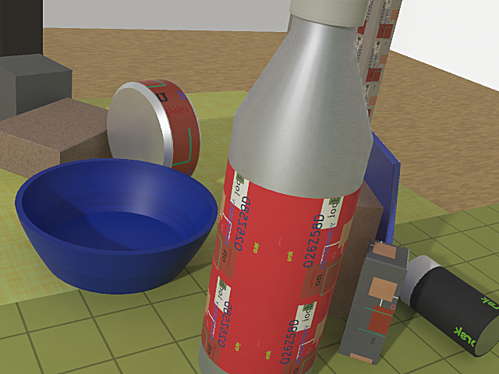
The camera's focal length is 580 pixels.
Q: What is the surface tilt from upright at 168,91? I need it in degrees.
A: roughly 72 deg
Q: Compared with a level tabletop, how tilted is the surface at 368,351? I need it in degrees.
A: roughly 90 deg
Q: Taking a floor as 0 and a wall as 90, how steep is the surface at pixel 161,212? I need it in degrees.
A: roughly 64 deg
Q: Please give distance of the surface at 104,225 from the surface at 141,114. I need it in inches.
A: roughly 4 inches
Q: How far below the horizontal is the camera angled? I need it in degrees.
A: roughly 26 deg
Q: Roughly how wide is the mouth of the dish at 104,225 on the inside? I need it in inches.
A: roughly 5 inches
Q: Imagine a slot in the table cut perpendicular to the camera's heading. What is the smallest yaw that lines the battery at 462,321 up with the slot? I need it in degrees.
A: roughly 55 deg
